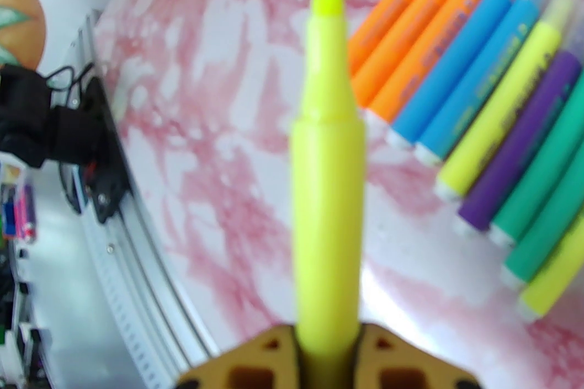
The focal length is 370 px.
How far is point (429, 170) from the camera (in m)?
0.175
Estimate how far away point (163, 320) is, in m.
0.260
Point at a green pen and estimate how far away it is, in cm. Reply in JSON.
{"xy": [547, 229], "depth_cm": 13.0}
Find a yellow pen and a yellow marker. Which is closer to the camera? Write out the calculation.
Yellow pen: at (478, 144), depth ≈ 15.1 cm
Yellow marker: at (329, 131), depth ≈ 6.5 cm
Comparison: 6.5 < 15.1
Closer to the camera: yellow marker
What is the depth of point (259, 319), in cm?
21.2
